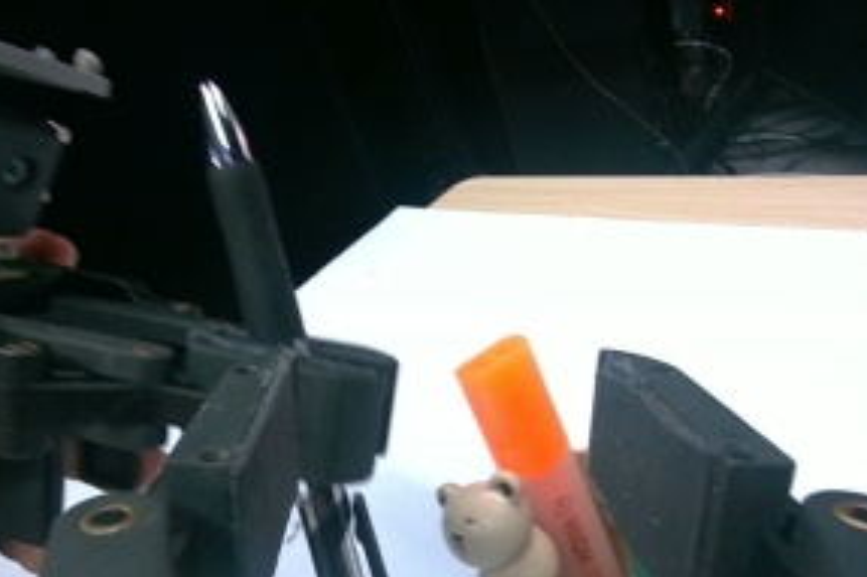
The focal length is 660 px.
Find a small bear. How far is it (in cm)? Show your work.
Location: (496, 539)
Edges: (463, 561), (533, 525)
Span in pixels = sqrt((533 - 463)^2 + (561 - 525)^2) = 79 px
Real span ≈ 2.2 cm
Distance = focal length * real span / span in pixels = 660 * 2.2 / 79 = 18.4 cm
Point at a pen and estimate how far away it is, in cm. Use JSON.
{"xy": [499, 376], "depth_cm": 18.9}
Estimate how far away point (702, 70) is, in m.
1.741
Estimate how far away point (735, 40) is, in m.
1.703
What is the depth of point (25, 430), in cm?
11.9
